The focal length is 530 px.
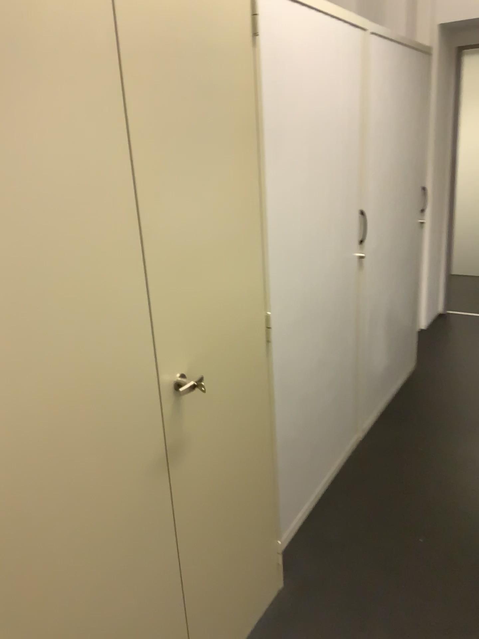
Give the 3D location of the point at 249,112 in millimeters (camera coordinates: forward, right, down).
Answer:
(1316, 27, -494)

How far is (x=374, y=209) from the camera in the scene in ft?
8.09

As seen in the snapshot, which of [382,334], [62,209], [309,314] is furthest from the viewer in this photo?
[382,334]

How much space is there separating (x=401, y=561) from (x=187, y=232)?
4.82 feet

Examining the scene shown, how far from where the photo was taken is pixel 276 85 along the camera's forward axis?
5.11ft

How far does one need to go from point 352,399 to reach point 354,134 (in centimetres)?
120

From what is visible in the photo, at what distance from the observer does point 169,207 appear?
3.67 feet

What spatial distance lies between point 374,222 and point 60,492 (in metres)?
1.95

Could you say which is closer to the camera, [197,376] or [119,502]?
[119,502]

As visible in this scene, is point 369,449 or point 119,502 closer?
point 119,502

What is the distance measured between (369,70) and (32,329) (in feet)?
6.16

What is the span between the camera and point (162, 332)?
115 centimetres

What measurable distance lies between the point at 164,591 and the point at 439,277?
3.71 meters

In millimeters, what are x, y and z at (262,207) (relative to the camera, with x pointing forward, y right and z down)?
(1431, 63, -283)

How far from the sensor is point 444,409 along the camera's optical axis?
2.95m

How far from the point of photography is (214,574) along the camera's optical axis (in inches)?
57.3

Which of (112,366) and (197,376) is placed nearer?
(112,366)

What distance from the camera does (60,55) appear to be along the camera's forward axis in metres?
0.85

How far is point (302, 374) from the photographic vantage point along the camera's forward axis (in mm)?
1978

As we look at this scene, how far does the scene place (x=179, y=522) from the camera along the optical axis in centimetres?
128

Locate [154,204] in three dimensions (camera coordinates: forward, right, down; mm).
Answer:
(1079, -170, -218)

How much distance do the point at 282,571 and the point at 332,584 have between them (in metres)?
0.18

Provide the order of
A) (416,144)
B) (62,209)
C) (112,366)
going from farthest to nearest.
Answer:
(416,144), (112,366), (62,209)
